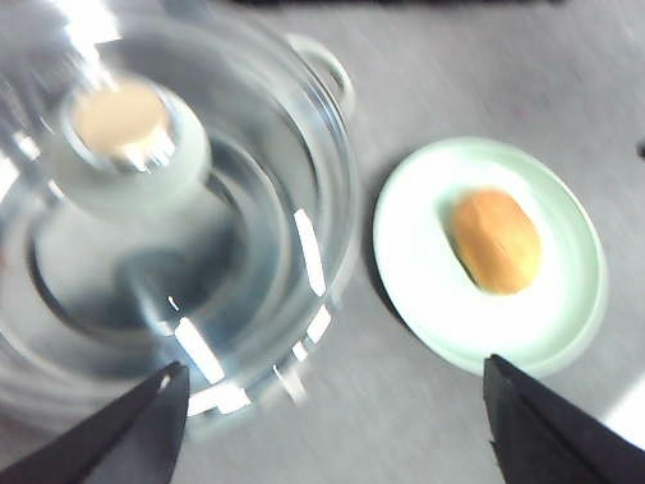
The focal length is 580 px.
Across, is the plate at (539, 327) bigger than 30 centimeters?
no
